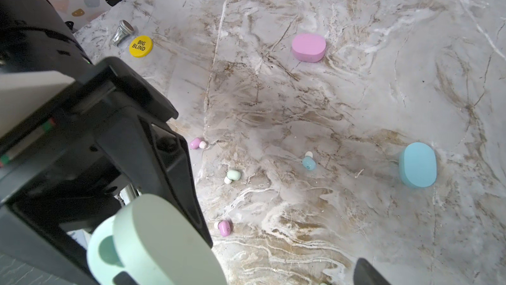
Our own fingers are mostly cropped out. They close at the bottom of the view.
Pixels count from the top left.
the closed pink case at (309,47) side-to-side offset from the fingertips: 0.066 m to the right
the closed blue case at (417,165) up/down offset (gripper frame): 0.060 m down
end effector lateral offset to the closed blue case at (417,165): 0.200 m to the right
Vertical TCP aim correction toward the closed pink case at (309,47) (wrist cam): Up
